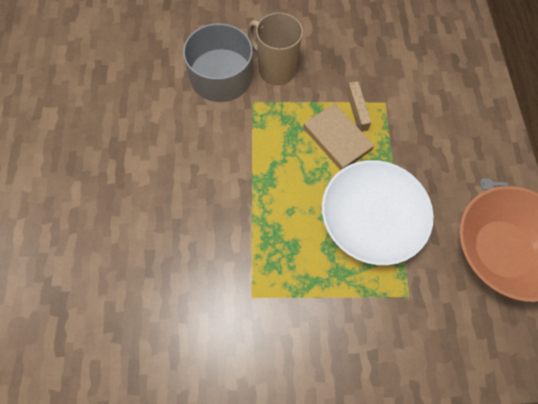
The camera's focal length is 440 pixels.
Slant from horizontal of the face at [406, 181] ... 49°
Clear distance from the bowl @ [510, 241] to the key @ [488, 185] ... 41 mm
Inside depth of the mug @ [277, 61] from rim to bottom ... 94 mm
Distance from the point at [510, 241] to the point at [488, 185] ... 99 mm
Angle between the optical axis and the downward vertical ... 22°
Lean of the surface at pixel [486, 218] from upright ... 44°
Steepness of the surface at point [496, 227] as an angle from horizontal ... 0°
